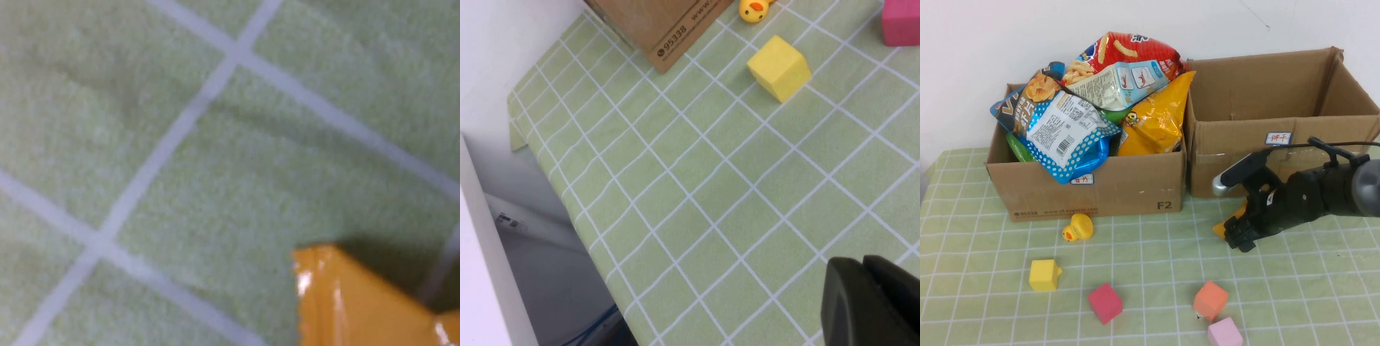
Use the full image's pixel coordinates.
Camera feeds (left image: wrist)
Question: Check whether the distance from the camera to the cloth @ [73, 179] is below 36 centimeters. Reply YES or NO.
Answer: YES

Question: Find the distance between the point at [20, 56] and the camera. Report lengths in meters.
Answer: 0.152 meters

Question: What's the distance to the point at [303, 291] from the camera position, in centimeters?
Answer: 13.4 centimeters

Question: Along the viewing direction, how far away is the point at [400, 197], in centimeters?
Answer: 14.8 centimeters

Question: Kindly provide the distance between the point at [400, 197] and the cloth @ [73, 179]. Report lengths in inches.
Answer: 2.3 inches

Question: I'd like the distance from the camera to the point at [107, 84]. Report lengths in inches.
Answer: 6.0 inches

